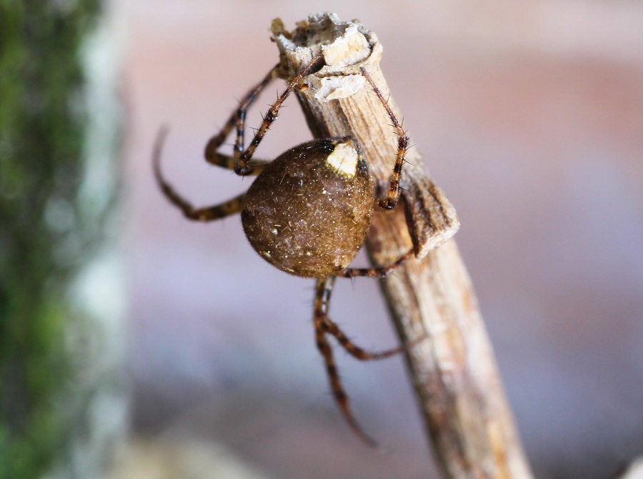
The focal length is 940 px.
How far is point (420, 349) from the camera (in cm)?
4.7
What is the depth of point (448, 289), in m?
0.045
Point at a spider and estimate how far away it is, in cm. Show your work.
Position in the image: (304, 210)
Edges: (253, 90), (376, 445)
Size in the image = √((376 − 253)² + (445 − 90)²) = 376 px
True size ≈ 1.8 cm
Depth = focal length × true size / size in the image = 940 × 1.8 / 376 = 4.5 cm
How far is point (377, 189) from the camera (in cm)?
4.4
